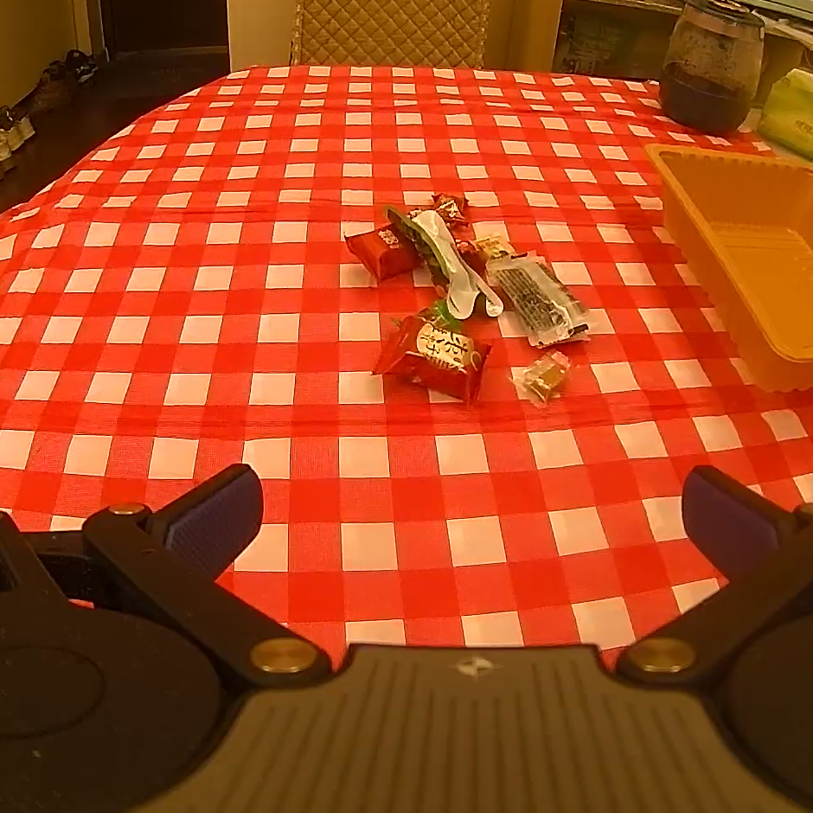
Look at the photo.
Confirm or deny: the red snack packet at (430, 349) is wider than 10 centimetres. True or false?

False

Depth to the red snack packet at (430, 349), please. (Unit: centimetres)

Around 38.0 centimetres

